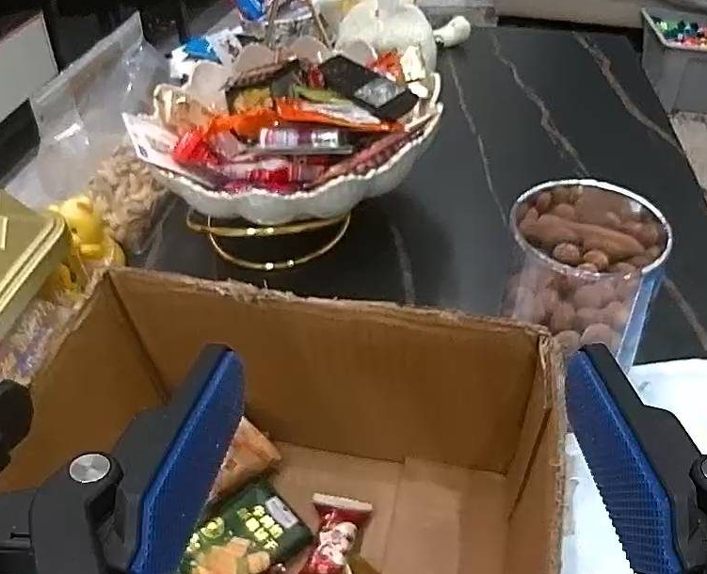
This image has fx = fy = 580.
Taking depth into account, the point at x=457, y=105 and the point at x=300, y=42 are 8.8 inches apart.
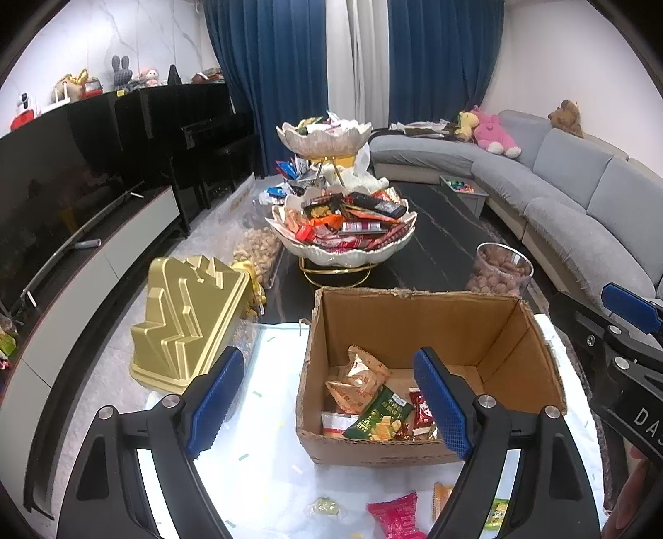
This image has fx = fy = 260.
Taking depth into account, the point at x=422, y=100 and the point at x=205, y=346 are 105.7 inches apart.
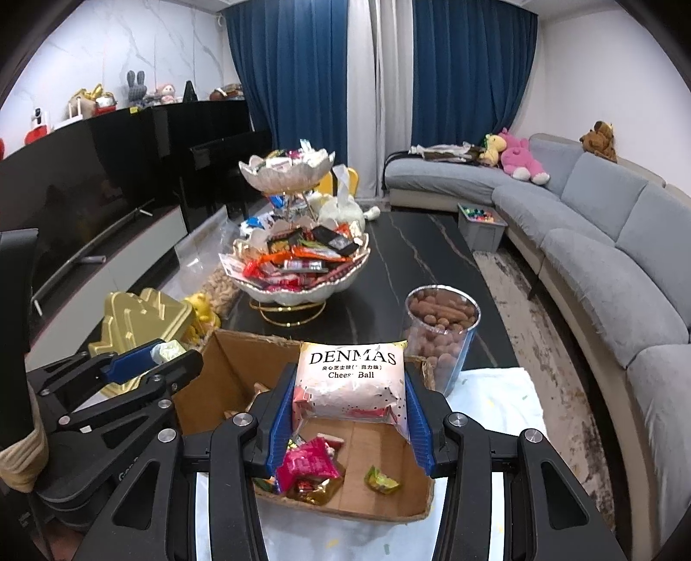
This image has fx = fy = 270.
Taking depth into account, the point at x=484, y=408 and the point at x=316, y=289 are 12.3 inches apart.
